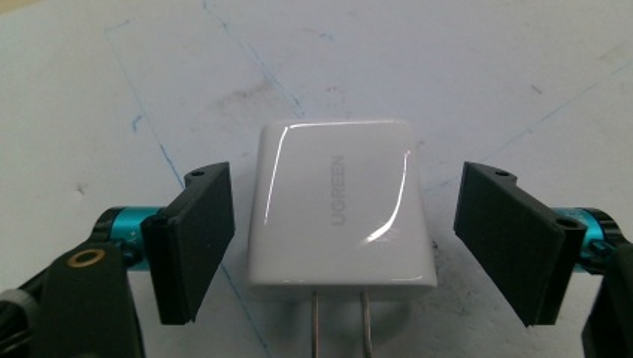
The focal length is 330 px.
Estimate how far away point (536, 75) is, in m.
0.141
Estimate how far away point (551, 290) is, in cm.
6.5
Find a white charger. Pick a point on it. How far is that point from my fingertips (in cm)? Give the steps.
Where the fingertips would meet: pixel (344, 200), depth: about 11.4 cm
White charger: pixel (339, 242), depth: about 8.4 cm
Ahead = object depth - fingertip depth = 8.4 - 11.4 = -3.0 cm
Right of the fingertips: about -0.4 cm
Down from the fingertips: about 0.9 cm
Distance = sqrt(ahead^2 + right^2 + down^2) = sqrt((-3.0)^2 + (-0.4)^2 + 0.9^2) = 3.2 cm
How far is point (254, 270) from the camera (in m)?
0.081
